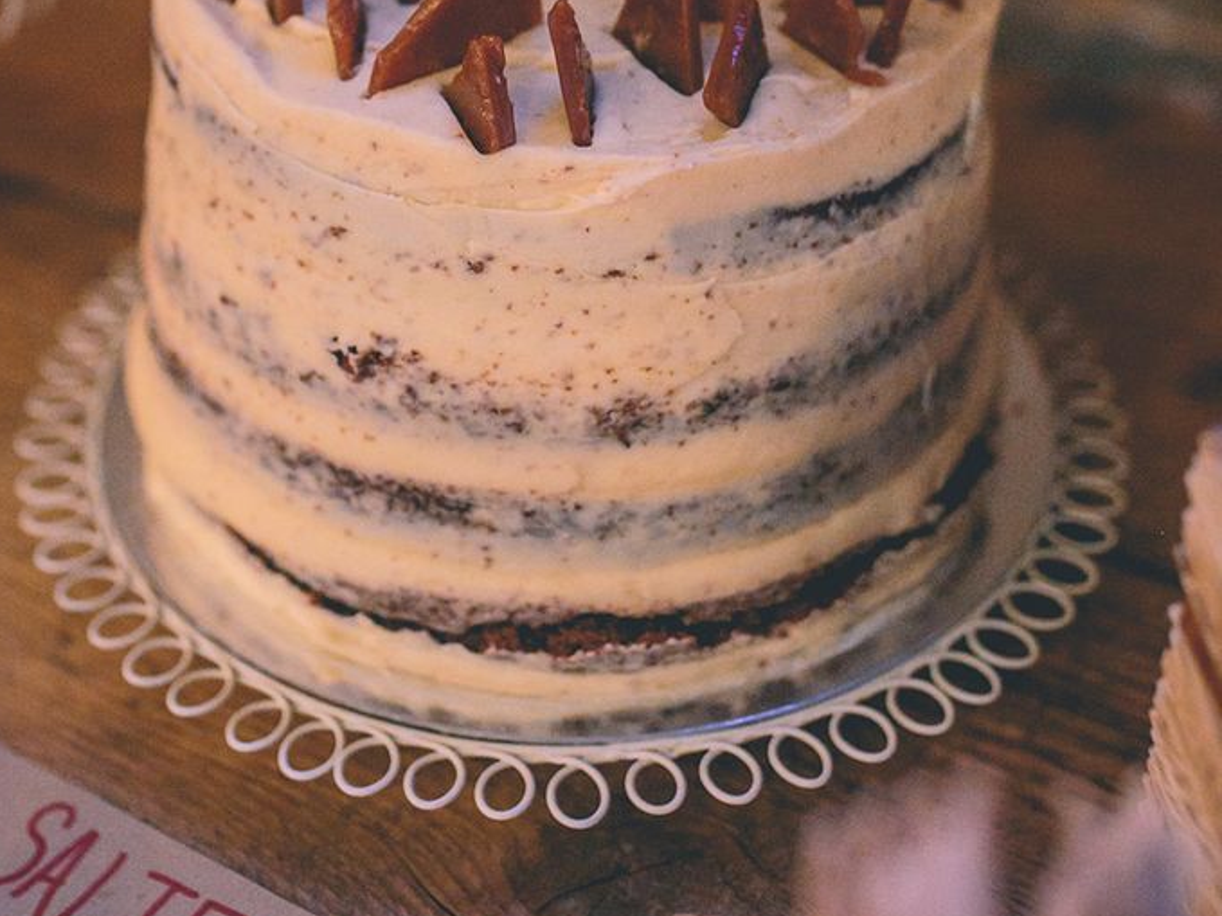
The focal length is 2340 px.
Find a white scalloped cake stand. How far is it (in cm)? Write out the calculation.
Position in the image: (575, 765)
Edge pixels: (62, 603), (1069, 612)
Apparent span = √((1069 − 62)² + (612 − 603)²) = 1007 px
Real span ≈ 27.2 cm
Distance from the camera = focal length × real span / apparent span = 2340 × 27.2 / 1007 = 63.2 cm
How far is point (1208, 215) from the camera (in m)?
0.82
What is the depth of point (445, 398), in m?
0.56
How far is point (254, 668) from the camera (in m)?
0.61
